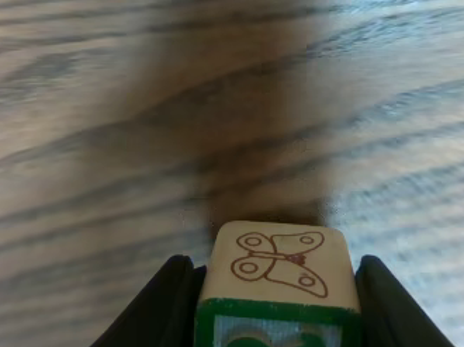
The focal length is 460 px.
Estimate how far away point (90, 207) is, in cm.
12.2
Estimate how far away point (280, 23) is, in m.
0.108
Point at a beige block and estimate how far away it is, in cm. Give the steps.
Position in the image: (281, 263)
Edge pixels: (210, 261), (352, 269)
Apparent span = sqrt((352 - 210)^2 + (269 - 261)^2) = 142 px
Physical span ≈ 2.8 cm
Distance from the camera = focal length * physical span / apparent span = 460 * 2.8 / 142 = 9.1 cm
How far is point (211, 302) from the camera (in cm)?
7.8
